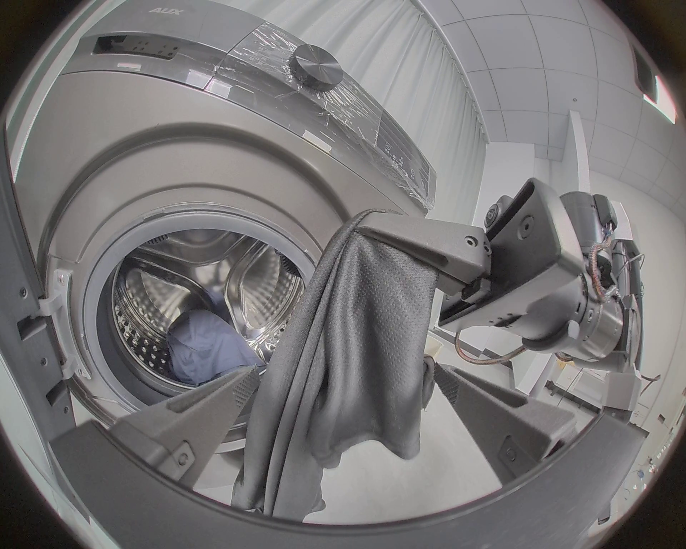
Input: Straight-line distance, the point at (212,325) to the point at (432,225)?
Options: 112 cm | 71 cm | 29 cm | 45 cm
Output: 45 cm
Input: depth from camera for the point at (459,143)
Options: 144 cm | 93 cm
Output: 144 cm
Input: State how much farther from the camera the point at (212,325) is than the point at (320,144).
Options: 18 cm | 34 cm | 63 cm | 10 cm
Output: 18 cm
